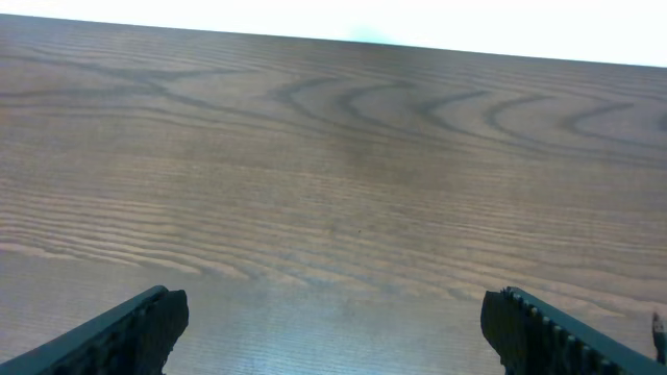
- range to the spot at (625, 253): 42 centimetres
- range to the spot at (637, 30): 43 centimetres
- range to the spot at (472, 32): 46 centimetres
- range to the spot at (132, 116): 47 centimetres
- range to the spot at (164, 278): 41 centimetres
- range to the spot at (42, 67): 50 centimetres
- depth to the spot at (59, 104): 48 centimetres
